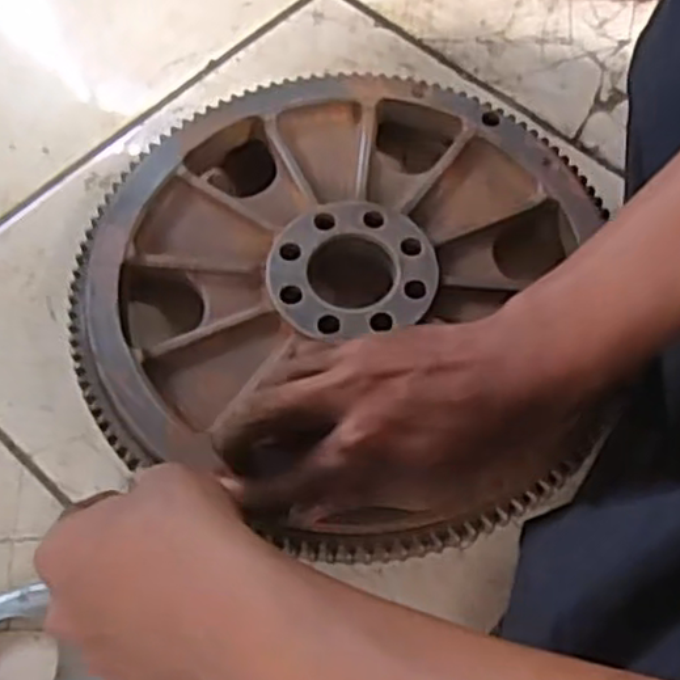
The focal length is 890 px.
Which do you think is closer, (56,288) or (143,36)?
(56,288)

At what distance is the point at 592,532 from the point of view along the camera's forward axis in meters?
0.38

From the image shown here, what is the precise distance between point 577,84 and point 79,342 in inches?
15.93

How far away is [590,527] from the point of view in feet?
1.27

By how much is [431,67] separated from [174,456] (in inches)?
14.56

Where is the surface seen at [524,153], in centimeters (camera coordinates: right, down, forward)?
(11.6, -11.7, 55.5)

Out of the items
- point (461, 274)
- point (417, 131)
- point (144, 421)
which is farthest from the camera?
point (417, 131)

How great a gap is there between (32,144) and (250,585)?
1.451ft

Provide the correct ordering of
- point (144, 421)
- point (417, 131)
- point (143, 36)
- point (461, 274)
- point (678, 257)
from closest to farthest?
point (678, 257) < point (144, 421) < point (461, 274) < point (417, 131) < point (143, 36)

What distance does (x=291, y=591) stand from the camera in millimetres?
279

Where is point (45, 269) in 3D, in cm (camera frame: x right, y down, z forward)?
(-18.7, -4.5, 56.8)

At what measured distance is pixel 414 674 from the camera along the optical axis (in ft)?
0.81

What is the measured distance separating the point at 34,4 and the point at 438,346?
473 mm

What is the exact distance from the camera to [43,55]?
0.67m

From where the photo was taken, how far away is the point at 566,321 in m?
0.39

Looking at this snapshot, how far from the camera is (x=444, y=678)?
0.802 feet

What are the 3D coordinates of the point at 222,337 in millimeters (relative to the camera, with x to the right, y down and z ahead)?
(-67, -2, 509)

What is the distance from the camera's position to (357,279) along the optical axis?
0.55 meters

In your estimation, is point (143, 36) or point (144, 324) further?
point (143, 36)

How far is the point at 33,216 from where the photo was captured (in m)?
0.59

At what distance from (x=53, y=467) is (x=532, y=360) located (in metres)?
0.28

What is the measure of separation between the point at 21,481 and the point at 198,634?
26.6cm
